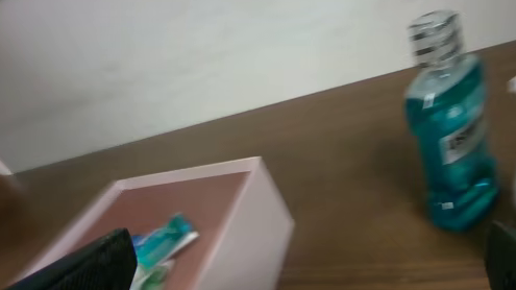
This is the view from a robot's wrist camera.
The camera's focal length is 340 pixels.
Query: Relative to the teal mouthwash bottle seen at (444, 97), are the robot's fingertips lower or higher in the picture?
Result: lower
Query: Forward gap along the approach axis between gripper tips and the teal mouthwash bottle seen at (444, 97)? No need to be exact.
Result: approx. 15 centimetres
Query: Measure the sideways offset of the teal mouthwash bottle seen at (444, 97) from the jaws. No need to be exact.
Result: 10 centimetres to the right
